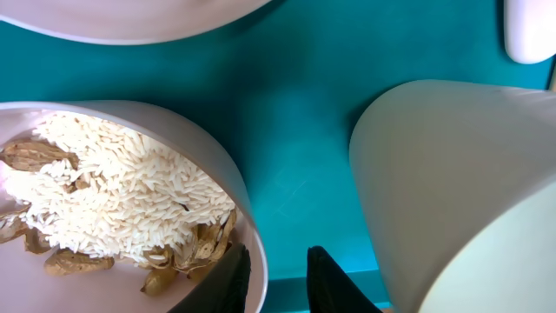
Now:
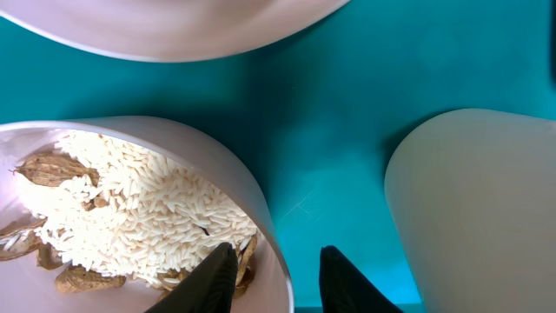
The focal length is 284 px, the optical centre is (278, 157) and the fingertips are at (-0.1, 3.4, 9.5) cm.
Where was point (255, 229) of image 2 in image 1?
[233, 205]
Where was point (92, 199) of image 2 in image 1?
[73, 182]
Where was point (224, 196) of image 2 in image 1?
[201, 173]
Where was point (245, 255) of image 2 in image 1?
[225, 229]
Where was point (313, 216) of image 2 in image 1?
[288, 190]
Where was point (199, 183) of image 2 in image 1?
[175, 161]
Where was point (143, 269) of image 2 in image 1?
[129, 247]
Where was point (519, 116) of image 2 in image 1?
[469, 85]
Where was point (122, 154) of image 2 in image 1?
[99, 136]
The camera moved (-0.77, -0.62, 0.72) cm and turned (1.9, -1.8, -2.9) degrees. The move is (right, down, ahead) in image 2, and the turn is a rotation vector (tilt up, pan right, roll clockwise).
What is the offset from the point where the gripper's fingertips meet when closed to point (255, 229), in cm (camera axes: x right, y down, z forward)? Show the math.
Same point in image 1: (233, 205)
Lens distortion: small
Corrected for the turn = (233, 205) rotated by (-1.9, 1.8, 2.9) degrees = (239, 212)
Parallax in y = 212 - 229 = -17 px
Pixels from centre = 212 - 157 = 55 px
Depth = (focal length * move down - pixels from centre * move ahead) / parallax = (284 * (-0.62) - 55 * 0.72) / (-17) = (-176.08 - 39.6) / (-17) = -215.68 / (-17) = 12.7 cm
Right of the camera = (x - centre x) * depth / focal length = (255 - 278) * 12.7 / 284 = -1.0 cm
Down from the camera = (y - centre y) * depth / focal length = (229 - 157) * 12.7 / 284 = 3.2 cm
From the fingertips = (right, down, depth) - fingertips = (-1.0, 3.2, 12.7) - (-0.1, 3.4, 9.5) = (-0.9, -0.2, 3.2) cm
Would the fingertips close on that exact spot? no
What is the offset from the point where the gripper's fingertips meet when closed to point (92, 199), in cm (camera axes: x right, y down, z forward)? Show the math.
Same point in image 1: (73, 182)
Lens distortion: small
Corrected for the turn = (73, 182) rotated by (-1.9, 1.8, 2.9) degrees = (85, 181)
Parallax in y = 181 - 199 = -18 px
Pixels from centre = 181 - 157 = 24 px
Depth = (focal length * move down - pixels from centre * move ahead) / parallax = (284 * (-0.62) - 24 * 0.72) / (-18) = (-176.08 - 17.28) / (-18) = -193.36 / (-18) = 10.7 cm
Right of the camera = (x - centre x) * depth / focal length = (92 - 278) * 10.7 / 284 = -7.0 cm
Down from the camera = (y - centre y) * depth / focal length = (199 - 157) * 10.7 / 284 = 1.6 cm
From the fingertips = (right, down, depth) - fingertips = (-7.0, 1.6, 10.7) - (-0.1, 3.4, 9.5) = (-6.9, -1.8, 1.2) cm
Would the fingertips close on that exact spot? no
